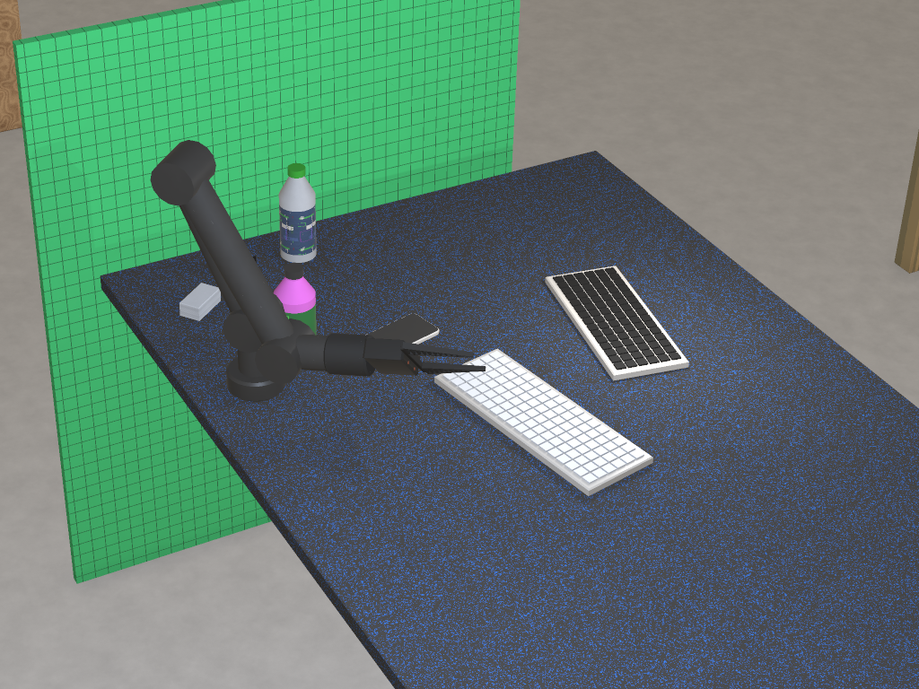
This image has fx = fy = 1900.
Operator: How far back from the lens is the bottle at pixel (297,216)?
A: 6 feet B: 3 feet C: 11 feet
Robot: C
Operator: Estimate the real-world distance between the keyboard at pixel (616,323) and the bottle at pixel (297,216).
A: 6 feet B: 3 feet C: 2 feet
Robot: C
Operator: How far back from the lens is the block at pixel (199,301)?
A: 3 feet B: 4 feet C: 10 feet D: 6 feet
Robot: C
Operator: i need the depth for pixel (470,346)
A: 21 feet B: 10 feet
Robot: B
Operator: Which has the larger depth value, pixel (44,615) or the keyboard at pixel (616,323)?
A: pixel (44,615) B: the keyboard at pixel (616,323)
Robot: A
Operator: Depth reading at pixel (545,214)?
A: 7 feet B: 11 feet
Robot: B
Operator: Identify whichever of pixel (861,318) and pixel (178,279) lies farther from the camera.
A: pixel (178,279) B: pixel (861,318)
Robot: B
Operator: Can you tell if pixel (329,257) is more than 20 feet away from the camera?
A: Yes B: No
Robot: B
